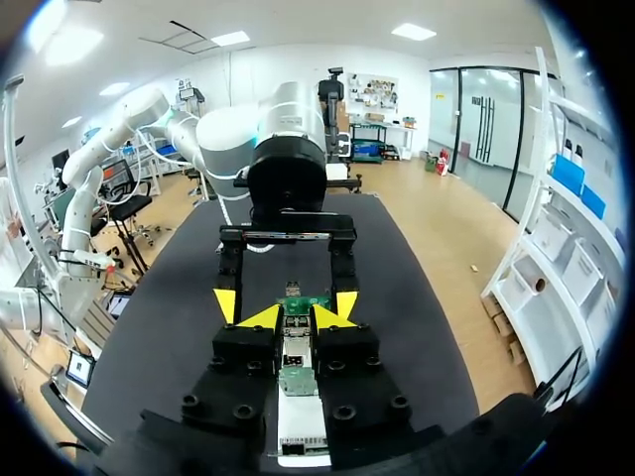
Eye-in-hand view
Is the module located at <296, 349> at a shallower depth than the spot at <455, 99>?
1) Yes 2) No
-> 1)
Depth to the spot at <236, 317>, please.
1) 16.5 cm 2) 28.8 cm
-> 1)
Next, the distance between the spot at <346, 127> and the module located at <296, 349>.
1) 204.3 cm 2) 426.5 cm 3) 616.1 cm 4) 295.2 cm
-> 4)
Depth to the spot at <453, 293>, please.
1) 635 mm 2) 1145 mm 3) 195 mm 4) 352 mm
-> 2)
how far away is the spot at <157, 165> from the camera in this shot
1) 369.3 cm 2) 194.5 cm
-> 1)
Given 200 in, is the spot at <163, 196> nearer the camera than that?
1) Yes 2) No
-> 1)
